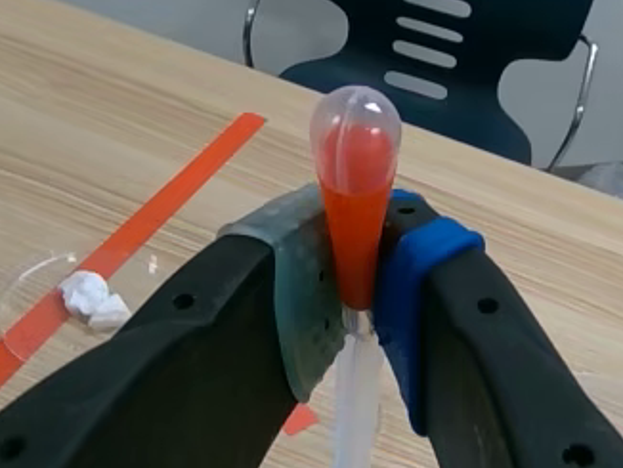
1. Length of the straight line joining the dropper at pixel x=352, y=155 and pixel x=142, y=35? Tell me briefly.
The distance of the dropper at pixel x=352, y=155 from pixel x=142, y=35 is about 0.619 m.
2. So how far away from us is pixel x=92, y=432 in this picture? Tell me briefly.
The estimated depth of pixel x=92, y=432 from the camera is 0.068 m.
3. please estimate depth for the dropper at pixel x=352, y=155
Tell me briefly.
Measured from the camera, the dropper at pixel x=352, y=155 is 0.086 m away.
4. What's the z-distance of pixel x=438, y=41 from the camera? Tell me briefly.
Pixel x=438, y=41 has a depth from the camera of 1.164 m.
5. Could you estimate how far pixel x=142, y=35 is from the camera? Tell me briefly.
Looking through the camera, pixel x=142, y=35 is about 0.664 m away.
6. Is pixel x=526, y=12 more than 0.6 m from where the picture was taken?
Yep.
